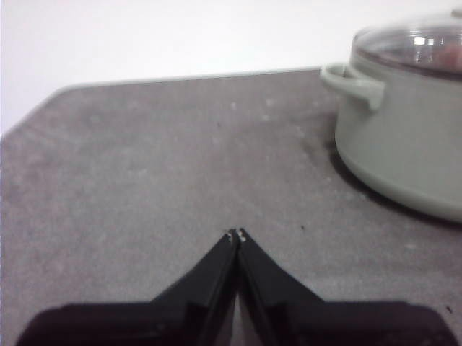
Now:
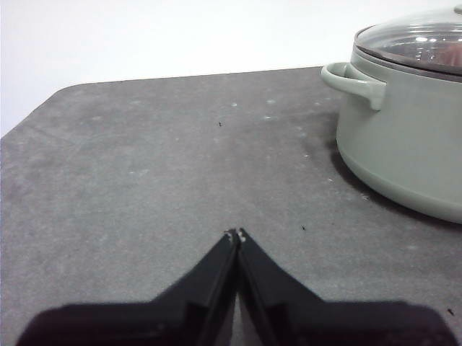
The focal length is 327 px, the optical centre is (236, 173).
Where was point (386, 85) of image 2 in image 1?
[385, 86]
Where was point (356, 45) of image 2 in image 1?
[354, 47]
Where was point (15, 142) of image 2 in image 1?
[13, 142]
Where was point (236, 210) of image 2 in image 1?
[235, 210]
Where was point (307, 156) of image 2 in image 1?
[306, 155]
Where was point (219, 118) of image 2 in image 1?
[217, 119]
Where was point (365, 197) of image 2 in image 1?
[364, 197]
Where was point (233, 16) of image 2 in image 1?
[232, 17]
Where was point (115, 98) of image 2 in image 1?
[113, 98]
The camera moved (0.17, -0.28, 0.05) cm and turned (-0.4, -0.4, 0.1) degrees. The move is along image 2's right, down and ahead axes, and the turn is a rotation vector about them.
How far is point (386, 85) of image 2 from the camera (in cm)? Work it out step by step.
Same point in image 1: (385, 86)
Lens distortion: small
With the camera's turn undone = (385, 86) rotated by (0.4, 0.4, -0.1) degrees = (388, 83)
Shift in x = 388 - 386 = 2 px, too small to triangulate
Estimated depth: about 27.3 cm
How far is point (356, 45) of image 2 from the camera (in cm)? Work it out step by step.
Same point in image 1: (354, 47)
Lens distortion: small
With the camera's turn undone = (354, 47) rotated by (0.4, 0.4, -0.1) degrees = (357, 44)
Shift in x = 357 - 356 = 1 px, too small to triangulate
Estimated depth: about 31.7 cm
